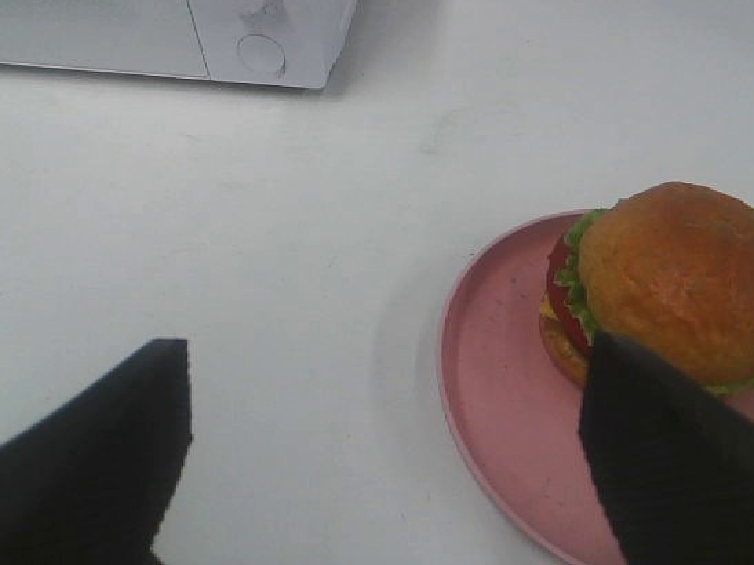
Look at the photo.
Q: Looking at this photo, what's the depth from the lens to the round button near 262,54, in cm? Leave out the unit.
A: 51
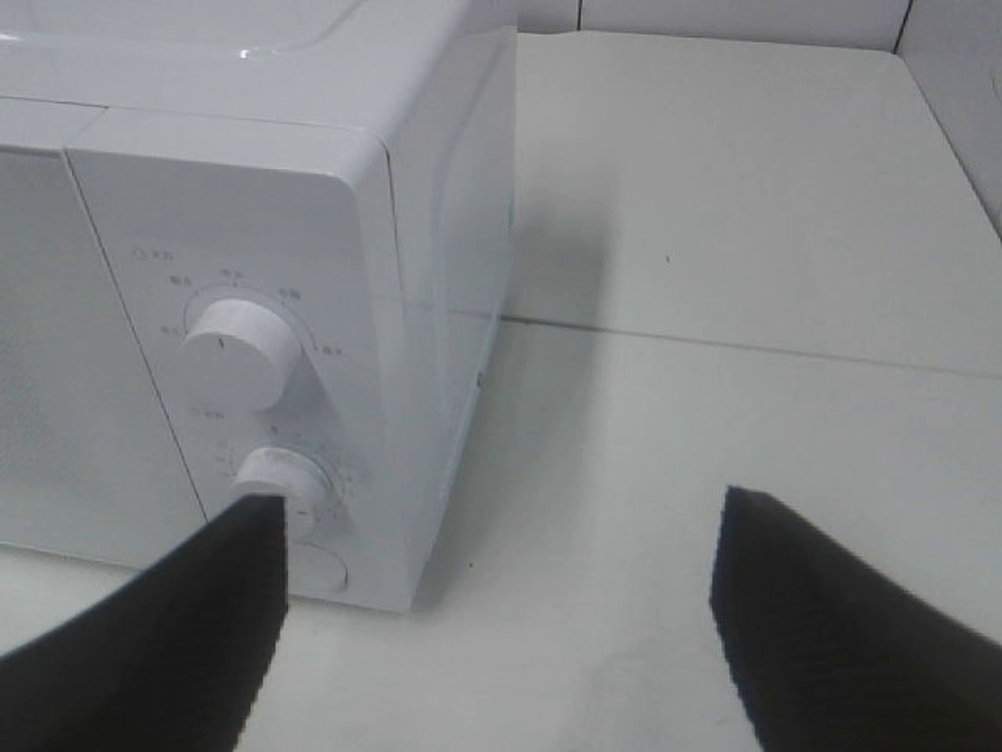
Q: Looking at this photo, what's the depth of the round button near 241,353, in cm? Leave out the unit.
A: 26
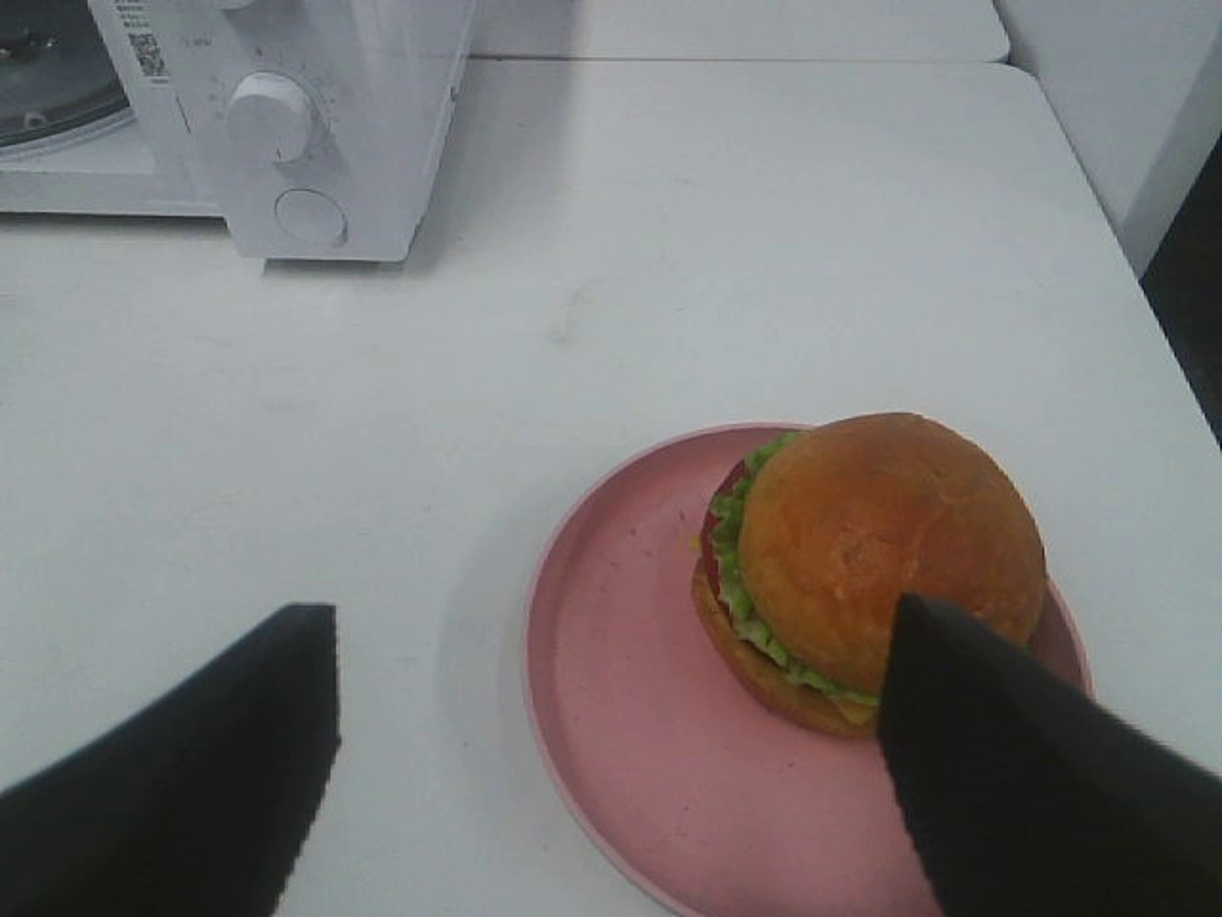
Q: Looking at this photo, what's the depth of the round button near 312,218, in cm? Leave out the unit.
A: 50
